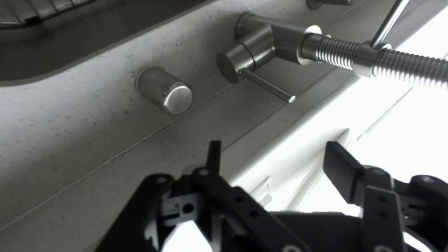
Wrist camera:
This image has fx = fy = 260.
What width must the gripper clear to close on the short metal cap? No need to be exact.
Probably around 4 cm.
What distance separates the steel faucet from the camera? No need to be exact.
31 cm.
